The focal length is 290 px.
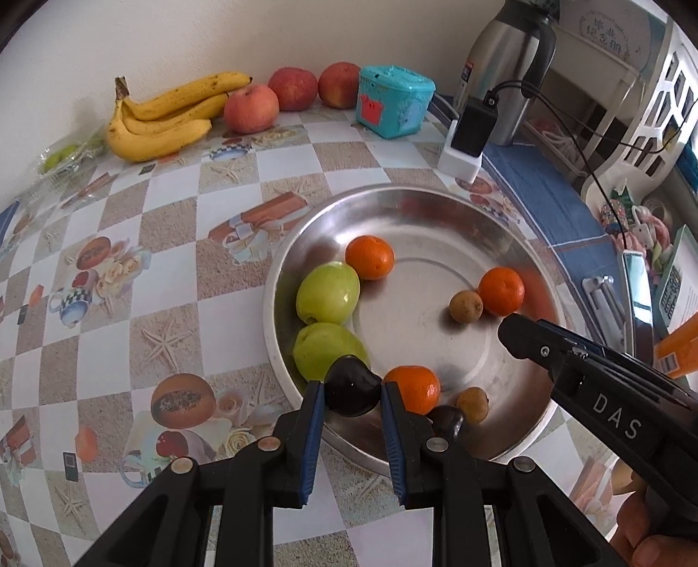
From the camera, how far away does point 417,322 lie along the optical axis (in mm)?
216

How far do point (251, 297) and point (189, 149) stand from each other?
0.837 ft

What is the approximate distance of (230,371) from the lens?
0.596 feet

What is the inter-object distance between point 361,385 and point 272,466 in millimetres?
56

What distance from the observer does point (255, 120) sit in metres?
0.31

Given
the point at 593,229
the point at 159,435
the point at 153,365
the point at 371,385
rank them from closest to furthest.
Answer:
1. the point at 371,385
2. the point at 159,435
3. the point at 153,365
4. the point at 593,229

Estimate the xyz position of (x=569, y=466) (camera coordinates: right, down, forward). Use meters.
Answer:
(0.190, 0.149, 0.156)

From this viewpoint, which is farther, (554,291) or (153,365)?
(554,291)

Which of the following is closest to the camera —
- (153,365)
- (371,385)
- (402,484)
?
(402,484)

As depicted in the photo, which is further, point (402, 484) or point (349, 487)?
point (349, 487)

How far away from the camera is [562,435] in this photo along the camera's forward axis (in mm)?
172

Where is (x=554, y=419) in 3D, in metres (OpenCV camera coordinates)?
(0.174, 0.109, 0.179)

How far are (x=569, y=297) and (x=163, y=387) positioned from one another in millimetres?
383

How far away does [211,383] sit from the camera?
176 mm

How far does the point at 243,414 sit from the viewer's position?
168 mm

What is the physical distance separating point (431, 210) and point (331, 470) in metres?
0.23

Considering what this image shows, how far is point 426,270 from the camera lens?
9.51 inches

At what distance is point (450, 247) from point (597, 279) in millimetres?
195

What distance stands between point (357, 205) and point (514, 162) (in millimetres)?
313

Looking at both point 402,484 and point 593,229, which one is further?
point 593,229

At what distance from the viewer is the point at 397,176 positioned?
30.1 centimetres

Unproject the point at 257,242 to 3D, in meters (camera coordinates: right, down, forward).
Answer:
(-0.078, -0.036, 0.238)

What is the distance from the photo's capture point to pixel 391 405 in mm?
99
